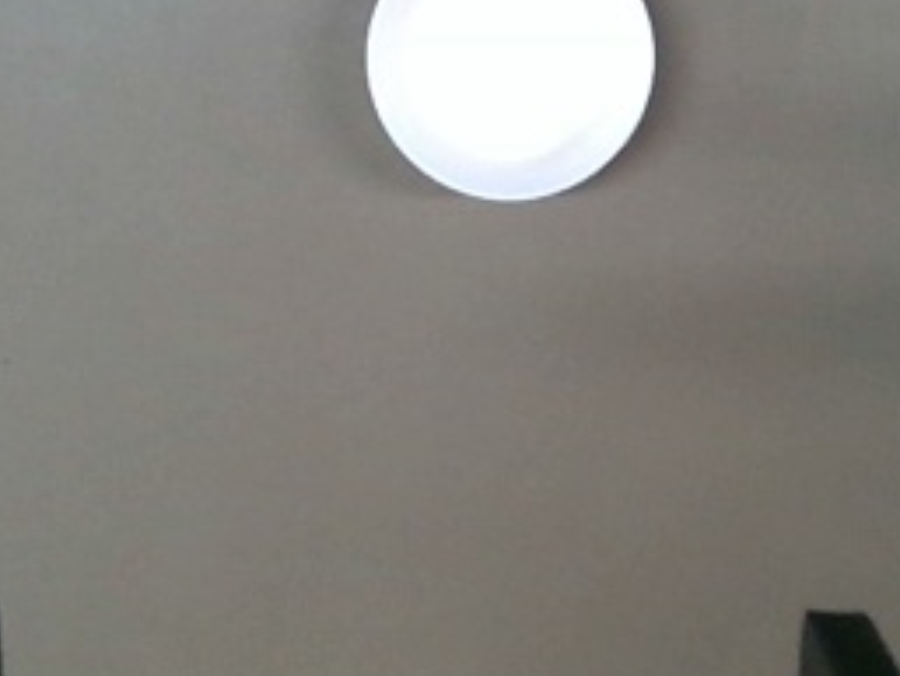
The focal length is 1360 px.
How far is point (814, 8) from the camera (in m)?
0.60
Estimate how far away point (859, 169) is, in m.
0.61
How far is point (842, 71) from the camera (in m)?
0.60
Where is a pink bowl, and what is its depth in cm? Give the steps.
Pixel: (509, 57)
Endpoints: (365, 57), (656, 57)
Apparent size = 656 - 365 = 291 px
Real size ≈ 12.5 cm
Distance = focal length · real size / apparent size = 1360 · 12.5 / 291 = 58.4 cm
